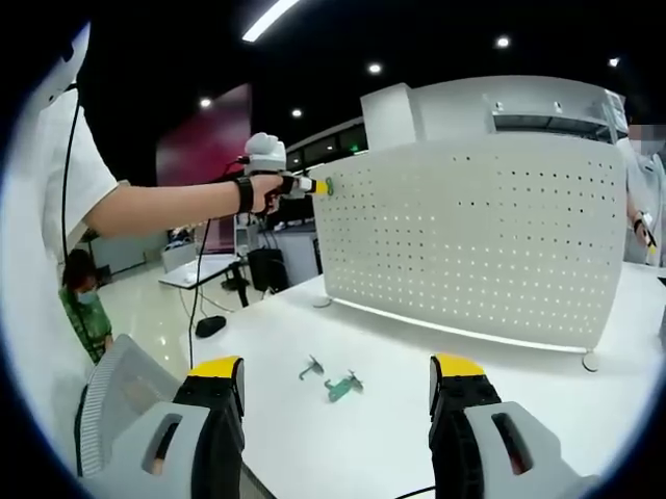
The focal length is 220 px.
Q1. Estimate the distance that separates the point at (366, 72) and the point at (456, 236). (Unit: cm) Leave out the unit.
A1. 323.8

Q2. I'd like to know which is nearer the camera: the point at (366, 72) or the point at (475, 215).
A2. point at (475, 215)

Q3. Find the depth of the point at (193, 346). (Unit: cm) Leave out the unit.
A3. 42.5

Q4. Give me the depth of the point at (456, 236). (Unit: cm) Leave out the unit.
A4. 34.5

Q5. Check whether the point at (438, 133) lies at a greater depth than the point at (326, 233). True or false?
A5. True.

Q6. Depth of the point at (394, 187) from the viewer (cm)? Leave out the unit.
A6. 40.3

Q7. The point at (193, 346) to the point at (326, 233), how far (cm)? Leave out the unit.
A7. 45.8

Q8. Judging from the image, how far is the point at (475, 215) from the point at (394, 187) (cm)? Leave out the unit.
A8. 16.4

